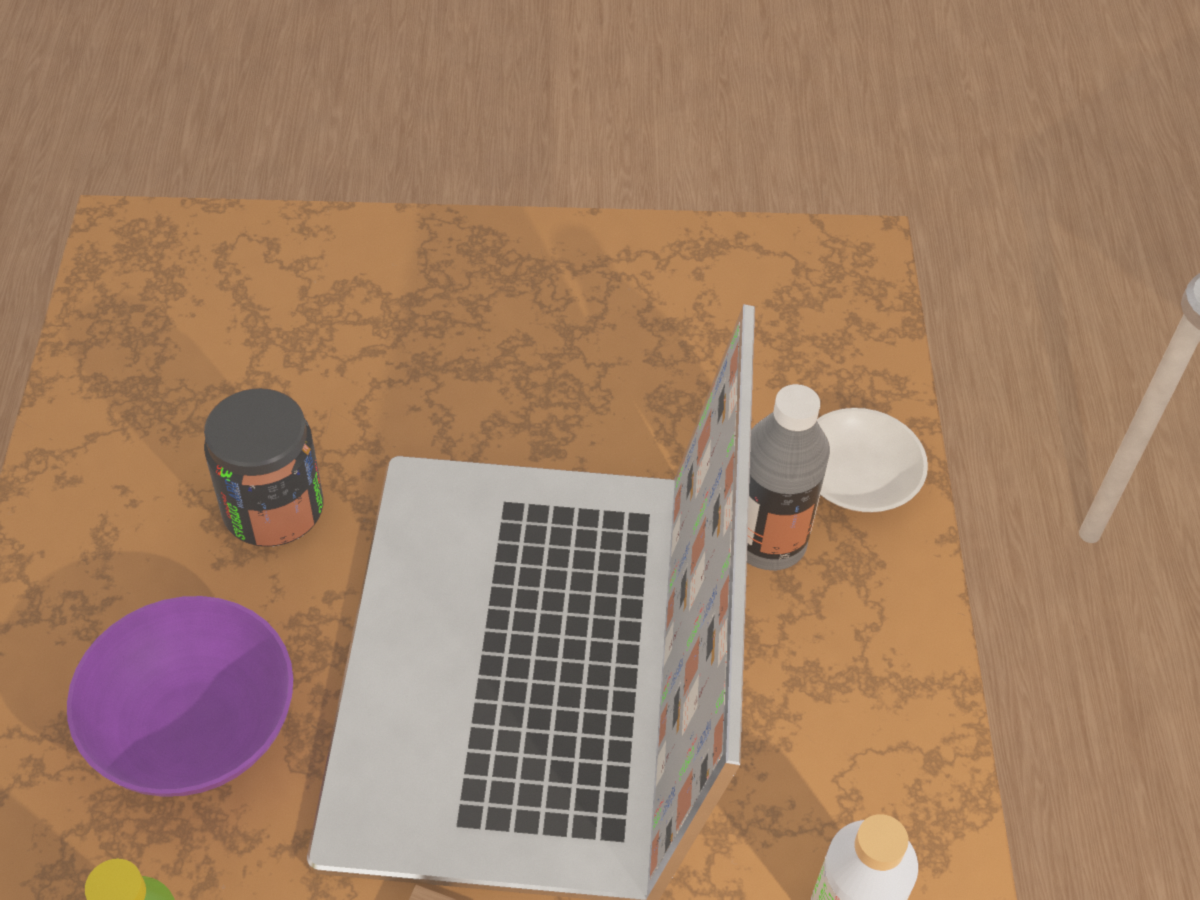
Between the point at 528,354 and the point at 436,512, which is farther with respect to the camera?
the point at 528,354

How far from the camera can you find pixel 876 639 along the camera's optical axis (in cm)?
116.0

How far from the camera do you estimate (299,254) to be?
1.373 meters

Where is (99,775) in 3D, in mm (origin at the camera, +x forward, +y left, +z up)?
(1076, 338, -220)

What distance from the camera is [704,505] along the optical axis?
1.072m

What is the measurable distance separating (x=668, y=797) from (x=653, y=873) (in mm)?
50

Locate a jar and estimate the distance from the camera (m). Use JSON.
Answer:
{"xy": [263, 467], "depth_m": 1.113}

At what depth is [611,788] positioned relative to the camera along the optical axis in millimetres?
1070

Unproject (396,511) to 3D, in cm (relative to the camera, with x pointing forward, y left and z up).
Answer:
(120.0, 15.3, -4.6)

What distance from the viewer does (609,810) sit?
1059 millimetres

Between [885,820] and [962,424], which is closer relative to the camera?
[885,820]

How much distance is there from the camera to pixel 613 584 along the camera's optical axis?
1166 mm

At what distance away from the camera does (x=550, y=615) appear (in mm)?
1148

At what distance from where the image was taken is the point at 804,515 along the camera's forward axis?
3.753 feet

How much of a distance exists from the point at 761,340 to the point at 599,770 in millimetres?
422

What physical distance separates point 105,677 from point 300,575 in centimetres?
15.9

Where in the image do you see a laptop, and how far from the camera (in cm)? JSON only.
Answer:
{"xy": [546, 669], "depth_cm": 112.2}

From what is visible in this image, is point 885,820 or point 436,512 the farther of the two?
point 436,512

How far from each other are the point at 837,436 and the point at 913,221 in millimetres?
1280
